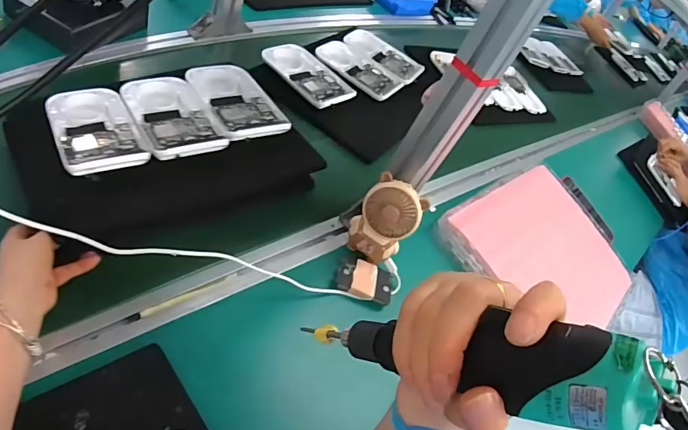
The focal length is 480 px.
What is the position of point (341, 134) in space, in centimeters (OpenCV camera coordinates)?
(-0.2, -12.2, 71.6)

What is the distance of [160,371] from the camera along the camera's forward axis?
407mm

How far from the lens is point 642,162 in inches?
43.29

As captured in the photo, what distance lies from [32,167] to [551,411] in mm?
520

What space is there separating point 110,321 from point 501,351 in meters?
0.387

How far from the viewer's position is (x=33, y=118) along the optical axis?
0.463 m

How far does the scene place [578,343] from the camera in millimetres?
165

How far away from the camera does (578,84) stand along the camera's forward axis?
1290 millimetres

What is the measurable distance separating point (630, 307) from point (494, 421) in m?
1.108

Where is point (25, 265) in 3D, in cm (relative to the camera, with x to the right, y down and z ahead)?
(-27.4, 3.6, 34.5)

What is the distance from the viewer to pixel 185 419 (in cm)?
38.1

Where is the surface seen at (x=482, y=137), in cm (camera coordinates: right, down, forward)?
(26.9, -15.2, 88.3)

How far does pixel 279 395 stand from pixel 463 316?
0.303 m

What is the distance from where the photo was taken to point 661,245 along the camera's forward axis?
106.9 cm

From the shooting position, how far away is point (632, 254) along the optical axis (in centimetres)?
109.2

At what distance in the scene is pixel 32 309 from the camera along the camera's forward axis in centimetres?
33.1
